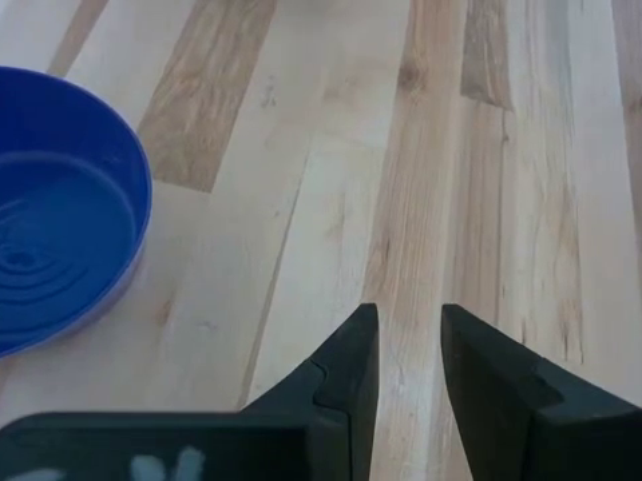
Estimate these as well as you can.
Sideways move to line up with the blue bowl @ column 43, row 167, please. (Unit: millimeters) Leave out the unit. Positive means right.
-164
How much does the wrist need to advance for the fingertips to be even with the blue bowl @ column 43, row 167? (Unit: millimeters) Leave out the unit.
106
